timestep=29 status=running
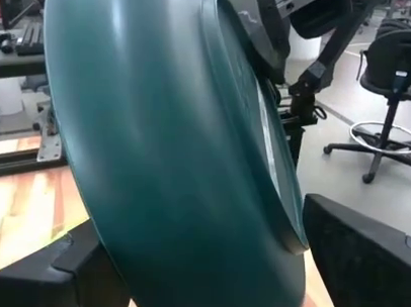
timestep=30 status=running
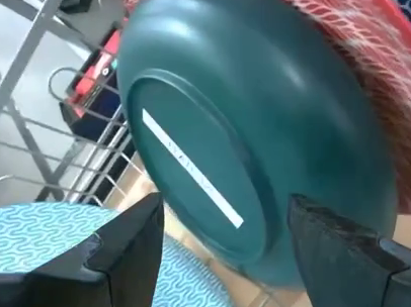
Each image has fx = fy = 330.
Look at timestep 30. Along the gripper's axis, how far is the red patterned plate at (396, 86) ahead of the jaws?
Approx. 1.1 cm.
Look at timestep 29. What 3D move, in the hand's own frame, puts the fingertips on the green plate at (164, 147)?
1.7 cm left, 3.2 cm up and 3.2 cm back to get there.
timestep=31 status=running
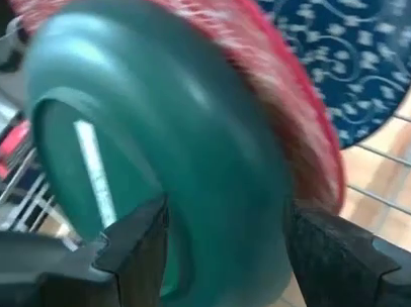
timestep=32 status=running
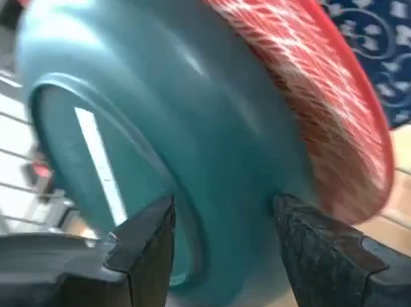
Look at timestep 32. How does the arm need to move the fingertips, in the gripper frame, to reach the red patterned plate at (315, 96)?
About 2.6 cm right, 3.7 cm up and 0.3 cm forward.
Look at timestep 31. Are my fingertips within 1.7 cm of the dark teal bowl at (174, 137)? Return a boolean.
False
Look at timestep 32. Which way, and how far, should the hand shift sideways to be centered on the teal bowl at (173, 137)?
Looks like 1.7 cm left.
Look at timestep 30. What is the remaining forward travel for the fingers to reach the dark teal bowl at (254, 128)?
The dark teal bowl at (254, 128) is 2.8 cm ahead.
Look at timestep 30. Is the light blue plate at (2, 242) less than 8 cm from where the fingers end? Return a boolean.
False
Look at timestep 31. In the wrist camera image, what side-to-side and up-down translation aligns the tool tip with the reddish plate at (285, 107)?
I'd say 1.8 cm right and 3.3 cm up.
